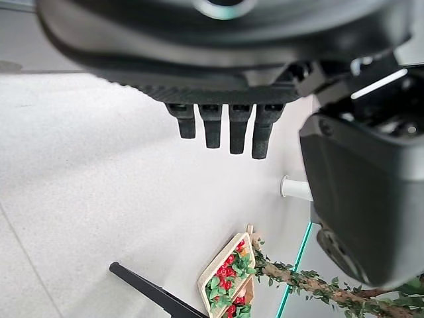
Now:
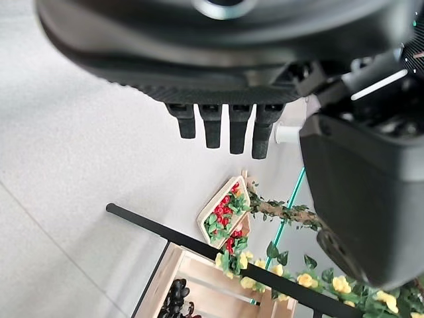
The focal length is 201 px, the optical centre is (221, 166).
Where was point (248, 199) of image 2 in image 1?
[253, 260]
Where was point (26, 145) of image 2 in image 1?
[50, 203]
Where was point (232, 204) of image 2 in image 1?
[236, 265]
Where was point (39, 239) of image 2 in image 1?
[40, 300]
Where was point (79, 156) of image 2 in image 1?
[95, 213]
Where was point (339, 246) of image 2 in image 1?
on the gripper
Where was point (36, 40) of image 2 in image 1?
[79, 112]
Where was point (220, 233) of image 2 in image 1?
[222, 300]
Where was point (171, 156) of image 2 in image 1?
[179, 212]
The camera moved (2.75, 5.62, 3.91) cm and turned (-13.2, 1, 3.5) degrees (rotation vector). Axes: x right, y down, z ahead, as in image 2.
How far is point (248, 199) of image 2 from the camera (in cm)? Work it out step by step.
Match in image 1: (253, 260)
Lens distortion: small
With the camera's turn undone = (253, 260) rotated by (13.2, -1, -3.5) degrees = (251, 206)
Disparity in y = 206 - 199 = 7 px, too small to triangulate
Depth by eye: about 149.0 cm
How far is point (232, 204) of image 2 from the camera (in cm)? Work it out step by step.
Match in image 1: (236, 265)
Lens distortion: small
With the camera's turn undone = (236, 265) rotated by (13.2, -1, -3.5) degrees = (236, 212)
Disparity in y = 212 - 204 = 8 px, too small to triangulate
Depth by eye: about 138.3 cm
